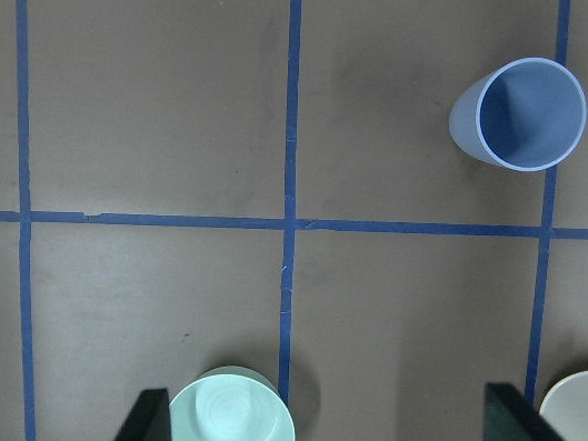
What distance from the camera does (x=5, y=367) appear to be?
49.3 centimetres

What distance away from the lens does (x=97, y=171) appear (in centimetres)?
46.8

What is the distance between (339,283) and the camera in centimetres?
48.5

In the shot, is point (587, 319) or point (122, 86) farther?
point (587, 319)

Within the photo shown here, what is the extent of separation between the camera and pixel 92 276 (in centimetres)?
48.2

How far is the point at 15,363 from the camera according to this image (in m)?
0.49

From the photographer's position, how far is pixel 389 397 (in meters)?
0.50

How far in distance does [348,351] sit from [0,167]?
36.5 cm

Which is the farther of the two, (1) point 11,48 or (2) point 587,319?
(2) point 587,319

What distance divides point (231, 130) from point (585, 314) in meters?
0.37

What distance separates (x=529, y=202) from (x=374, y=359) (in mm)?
205

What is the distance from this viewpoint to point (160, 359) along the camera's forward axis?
493 mm

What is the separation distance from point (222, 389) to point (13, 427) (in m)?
0.21

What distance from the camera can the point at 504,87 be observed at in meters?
0.44

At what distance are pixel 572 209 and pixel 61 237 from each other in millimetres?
472

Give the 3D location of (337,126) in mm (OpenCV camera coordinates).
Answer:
(39, -85, 465)

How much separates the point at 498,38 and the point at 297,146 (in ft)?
0.66

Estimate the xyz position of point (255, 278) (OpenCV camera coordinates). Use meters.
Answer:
(-0.036, 0.054, 0.484)

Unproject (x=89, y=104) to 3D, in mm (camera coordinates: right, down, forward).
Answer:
(-184, -104, 460)

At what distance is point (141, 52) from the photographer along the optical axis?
17.88 inches
